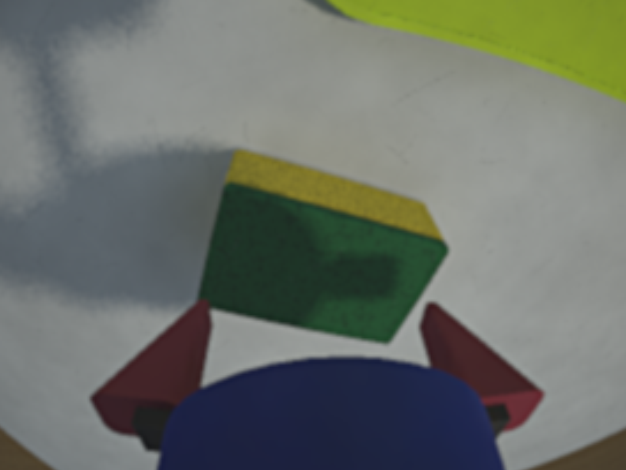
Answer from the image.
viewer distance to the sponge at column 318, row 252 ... 0.15 metres
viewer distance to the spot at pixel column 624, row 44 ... 0.14 metres
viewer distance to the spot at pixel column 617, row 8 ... 0.13 metres
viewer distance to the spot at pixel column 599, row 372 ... 0.29 metres
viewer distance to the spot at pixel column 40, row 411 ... 0.28 metres
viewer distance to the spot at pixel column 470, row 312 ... 0.23 metres
